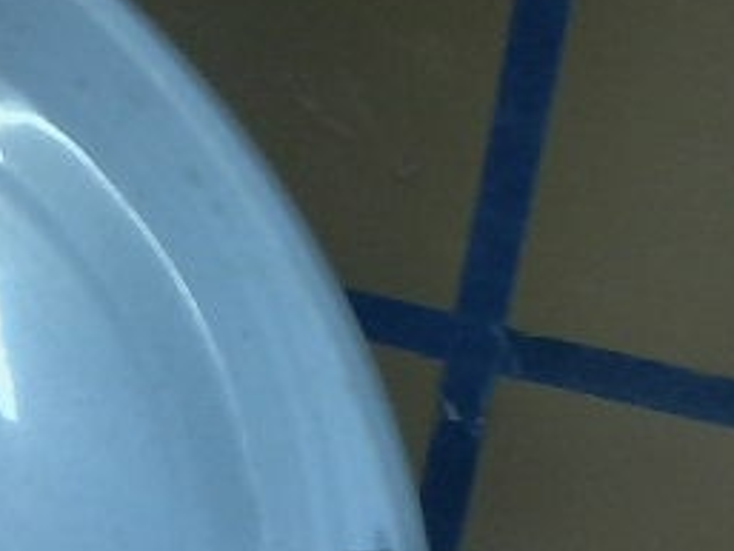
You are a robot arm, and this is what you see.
Prompt: Could you estimate how much farther point (372, 186) is from the camera than point (315, 481)? Answer in a sentence.
Response: Depth-wise, point (372, 186) exceeds point (315, 481) by 76 mm.

Prompt: depth of point (21, 403)
Answer in a sentence.
Response: From the lens, point (21, 403) is about 182 mm away.

Prompt: For this image, determine the depth of point (578, 186). Answer in a sentence.
Response: From where the picture was taken, point (578, 186) is about 238 mm away.

